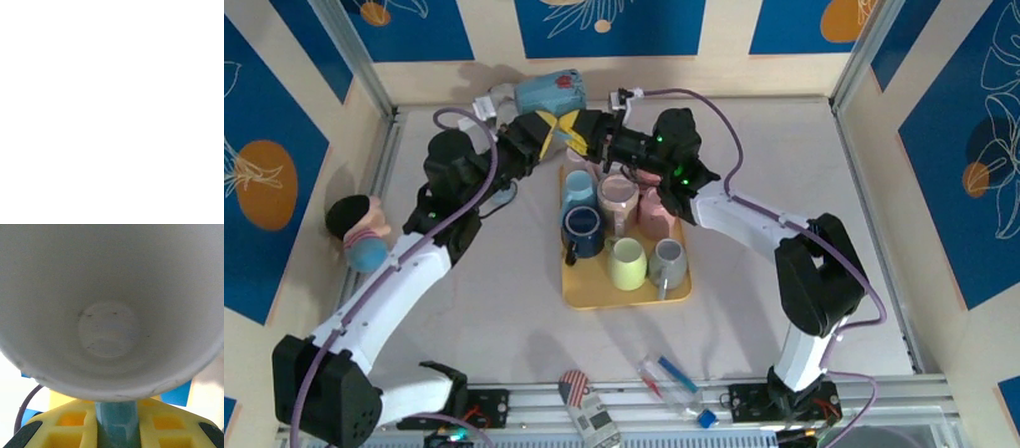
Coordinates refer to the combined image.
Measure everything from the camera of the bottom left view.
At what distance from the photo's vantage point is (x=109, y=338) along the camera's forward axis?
0.451 ft

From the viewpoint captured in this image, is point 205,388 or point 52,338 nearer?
point 52,338

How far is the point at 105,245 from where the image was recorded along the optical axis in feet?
0.31

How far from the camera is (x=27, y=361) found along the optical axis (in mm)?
50

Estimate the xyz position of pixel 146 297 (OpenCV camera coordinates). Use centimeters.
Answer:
(2.2, -2.5, 11.6)

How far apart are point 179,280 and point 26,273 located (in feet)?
0.23

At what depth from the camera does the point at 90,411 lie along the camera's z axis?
7.1 cm

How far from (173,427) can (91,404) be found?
33mm

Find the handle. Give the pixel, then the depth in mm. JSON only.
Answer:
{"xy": [116, 417], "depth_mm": 63}

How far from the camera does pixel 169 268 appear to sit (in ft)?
0.29

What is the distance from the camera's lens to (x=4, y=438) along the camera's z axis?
74.7 cm

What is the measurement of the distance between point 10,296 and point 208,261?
7.6 centimetres

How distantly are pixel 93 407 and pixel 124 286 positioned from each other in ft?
0.26

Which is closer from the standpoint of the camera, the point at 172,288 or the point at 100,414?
the point at 100,414

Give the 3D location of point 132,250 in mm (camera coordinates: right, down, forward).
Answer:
(11, -45, 95)

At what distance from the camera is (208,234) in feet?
0.21

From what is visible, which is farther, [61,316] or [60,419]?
[61,316]

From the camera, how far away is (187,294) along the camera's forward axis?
83mm
